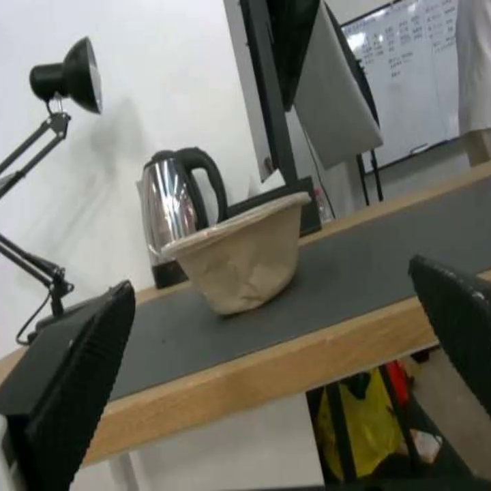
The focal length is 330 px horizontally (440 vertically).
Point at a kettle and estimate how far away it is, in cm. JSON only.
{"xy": [171, 196], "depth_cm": 78.1}
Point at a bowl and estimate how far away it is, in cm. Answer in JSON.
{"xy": [239, 261], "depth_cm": 31.6}
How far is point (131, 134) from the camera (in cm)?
89.7
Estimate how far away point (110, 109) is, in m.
0.89
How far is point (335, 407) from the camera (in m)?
1.12
